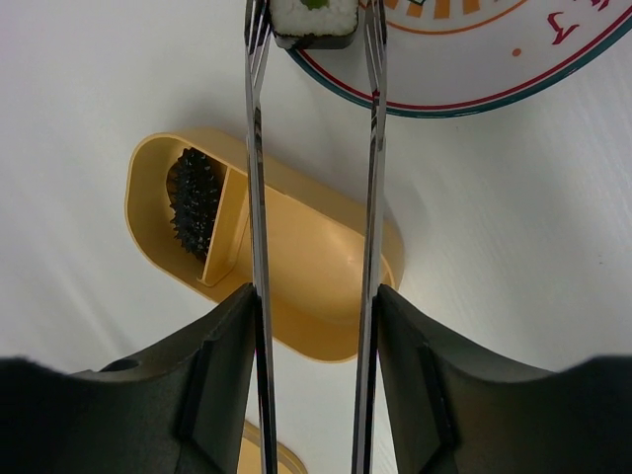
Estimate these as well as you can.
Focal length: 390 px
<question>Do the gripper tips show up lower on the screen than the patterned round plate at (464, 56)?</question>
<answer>Yes</answer>
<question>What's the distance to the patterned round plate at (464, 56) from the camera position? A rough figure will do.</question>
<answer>19 cm</answer>
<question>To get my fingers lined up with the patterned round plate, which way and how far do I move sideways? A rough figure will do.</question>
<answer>Right 7 cm</answer>
